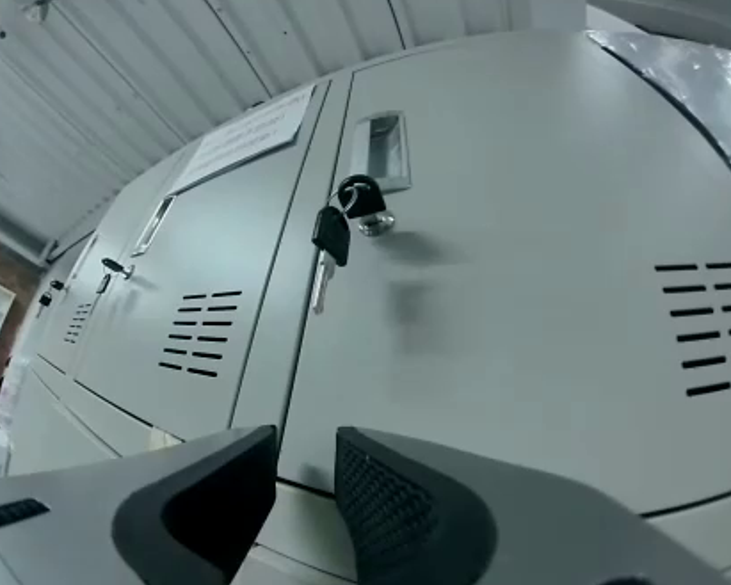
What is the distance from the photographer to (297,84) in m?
1.17

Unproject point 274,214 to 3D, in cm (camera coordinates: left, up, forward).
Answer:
(6.7, 6.0, 19.1)

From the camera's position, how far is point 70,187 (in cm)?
156.3

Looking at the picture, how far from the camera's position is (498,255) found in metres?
0.12

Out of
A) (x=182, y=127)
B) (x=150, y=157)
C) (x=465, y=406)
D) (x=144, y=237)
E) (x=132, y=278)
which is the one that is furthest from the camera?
(x=150, y=157)

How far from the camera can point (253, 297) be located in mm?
157

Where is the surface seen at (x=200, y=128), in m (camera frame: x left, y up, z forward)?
(1.003, 1.065, 1.341)

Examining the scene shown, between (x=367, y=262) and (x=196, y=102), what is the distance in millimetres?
1793

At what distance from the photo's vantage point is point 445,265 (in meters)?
0.13

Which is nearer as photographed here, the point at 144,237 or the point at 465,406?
the point at 465,406

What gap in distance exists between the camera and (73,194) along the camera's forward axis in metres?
1.66

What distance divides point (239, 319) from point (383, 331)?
9.0 centimetres

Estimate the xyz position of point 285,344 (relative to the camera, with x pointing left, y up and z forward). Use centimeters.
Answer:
(4.1, -2.7, 13.5)

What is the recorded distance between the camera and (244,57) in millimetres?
1006

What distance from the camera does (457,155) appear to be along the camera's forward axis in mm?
165

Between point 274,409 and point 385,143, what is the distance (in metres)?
0.20

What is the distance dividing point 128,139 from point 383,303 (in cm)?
230.3

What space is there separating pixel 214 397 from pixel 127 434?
9.3 cm

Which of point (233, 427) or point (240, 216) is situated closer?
point (233, 427)

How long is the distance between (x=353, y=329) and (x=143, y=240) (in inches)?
12.36

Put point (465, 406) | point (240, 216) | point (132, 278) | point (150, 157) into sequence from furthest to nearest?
point (150, 157)
point (132, 278)
point (240, 216)
point (465, 406)

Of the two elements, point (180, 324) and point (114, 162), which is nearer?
point (180, 324)

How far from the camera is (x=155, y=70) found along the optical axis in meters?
0.94
